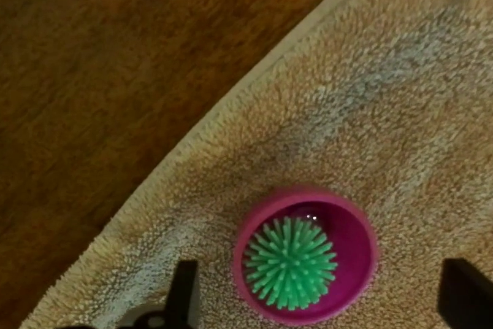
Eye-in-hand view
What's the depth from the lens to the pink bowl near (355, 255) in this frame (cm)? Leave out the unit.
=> 18.6
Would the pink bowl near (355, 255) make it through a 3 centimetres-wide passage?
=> No.
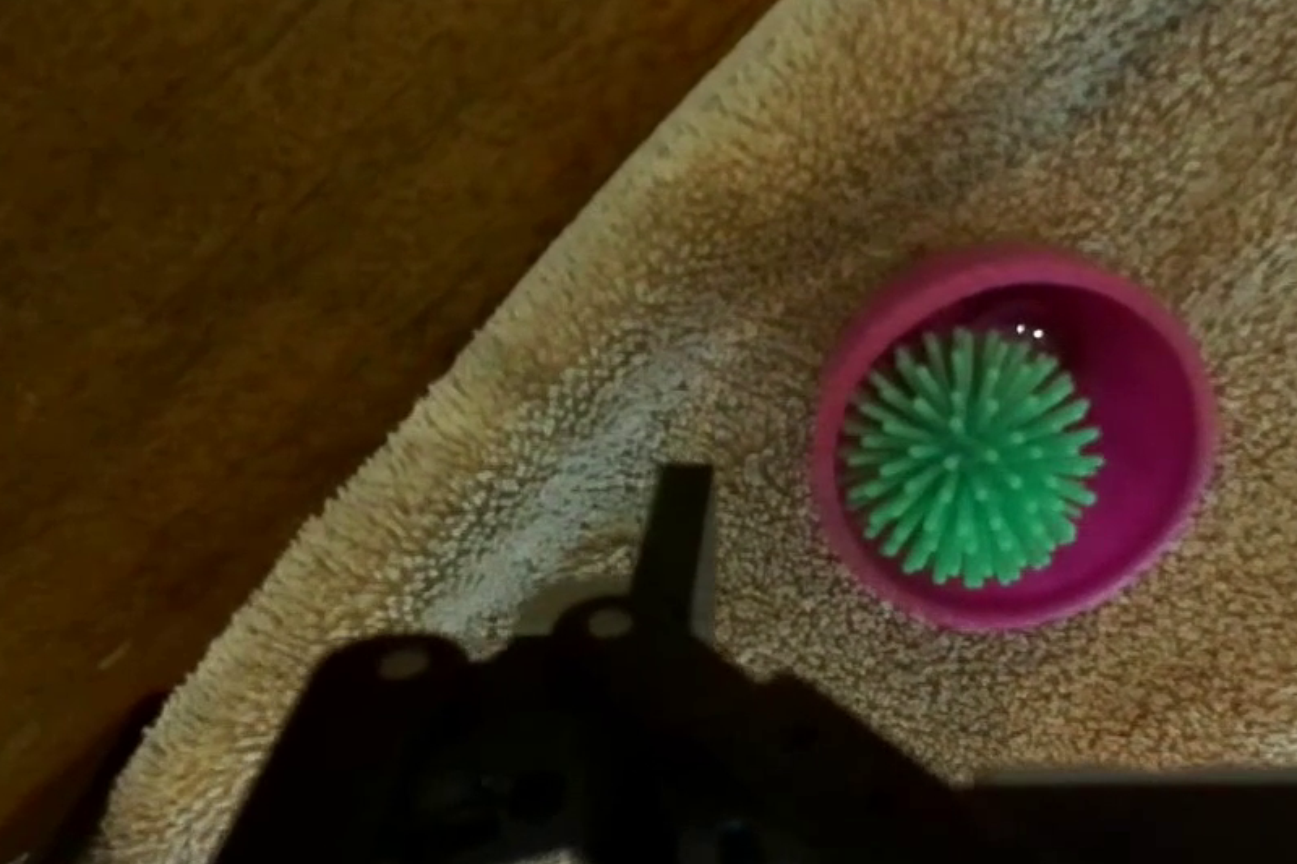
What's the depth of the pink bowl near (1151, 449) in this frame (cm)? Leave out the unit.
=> 17.7
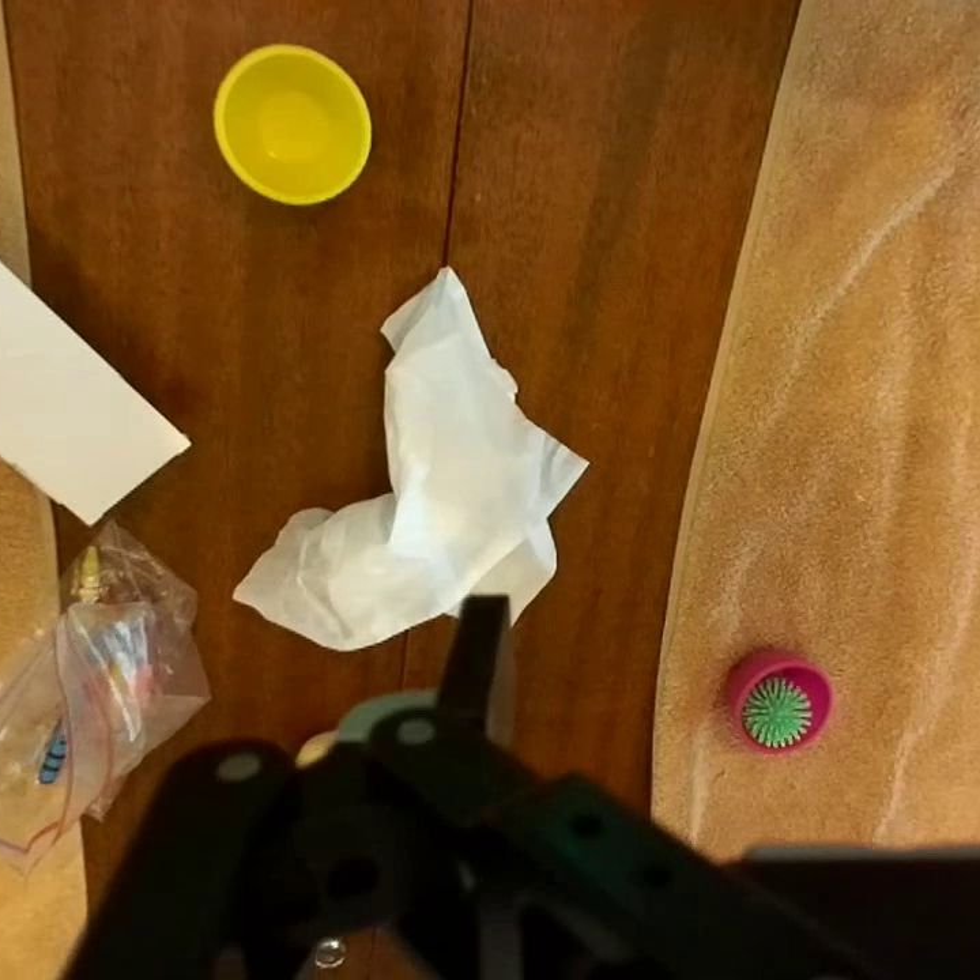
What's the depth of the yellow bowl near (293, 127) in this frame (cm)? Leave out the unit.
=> 42.4
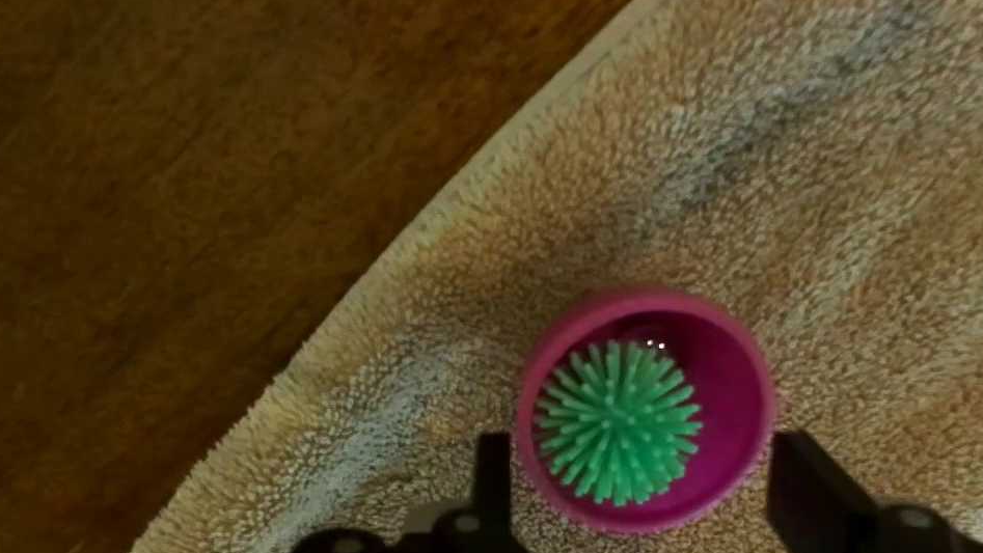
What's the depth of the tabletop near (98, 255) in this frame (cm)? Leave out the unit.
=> 18.5
